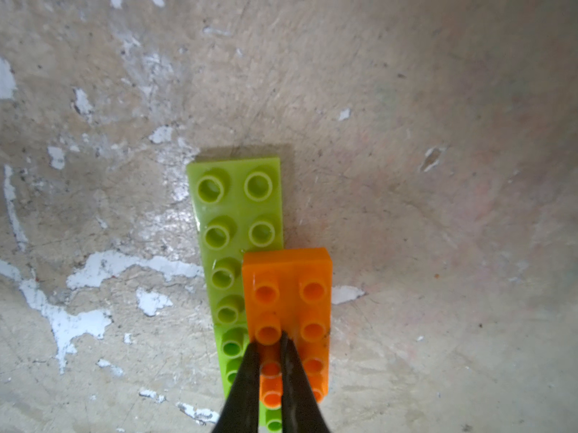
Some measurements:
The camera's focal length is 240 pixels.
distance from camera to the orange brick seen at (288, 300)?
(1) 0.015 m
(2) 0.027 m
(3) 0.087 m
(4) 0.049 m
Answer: (3)
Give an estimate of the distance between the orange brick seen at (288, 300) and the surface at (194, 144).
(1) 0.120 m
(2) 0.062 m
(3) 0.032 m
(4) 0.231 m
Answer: (2)
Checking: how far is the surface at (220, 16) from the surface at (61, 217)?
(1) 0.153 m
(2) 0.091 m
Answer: (2)
